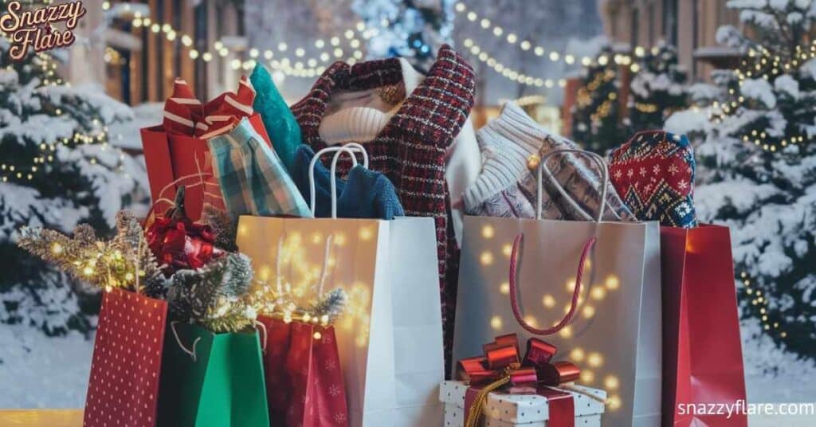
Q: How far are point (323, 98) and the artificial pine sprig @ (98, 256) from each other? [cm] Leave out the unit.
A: 53
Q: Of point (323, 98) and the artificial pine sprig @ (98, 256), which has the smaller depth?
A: artificial pine sprig @ (98, 256)
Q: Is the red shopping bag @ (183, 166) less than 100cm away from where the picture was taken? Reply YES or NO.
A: NO
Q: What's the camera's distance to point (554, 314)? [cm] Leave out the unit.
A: 185
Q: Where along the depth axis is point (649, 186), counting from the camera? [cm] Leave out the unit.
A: 197
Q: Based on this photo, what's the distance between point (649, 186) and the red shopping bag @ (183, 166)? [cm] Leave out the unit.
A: 75
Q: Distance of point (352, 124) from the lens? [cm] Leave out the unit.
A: 209
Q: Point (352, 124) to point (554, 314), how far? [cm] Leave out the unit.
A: 48
